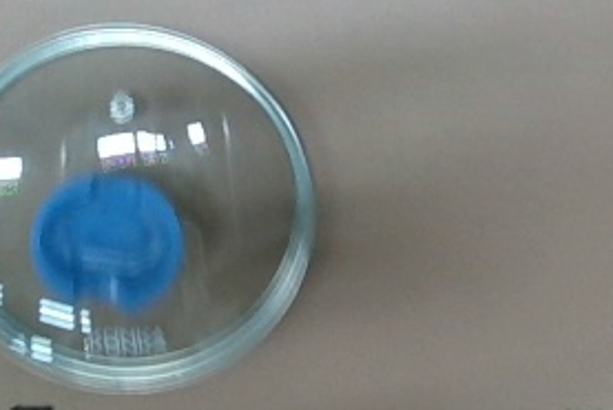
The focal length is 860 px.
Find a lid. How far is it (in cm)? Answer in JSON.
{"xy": [127, 202], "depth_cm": 35.5}
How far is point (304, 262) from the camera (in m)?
0.415
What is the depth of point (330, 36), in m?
0.403
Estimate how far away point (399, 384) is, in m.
0.438
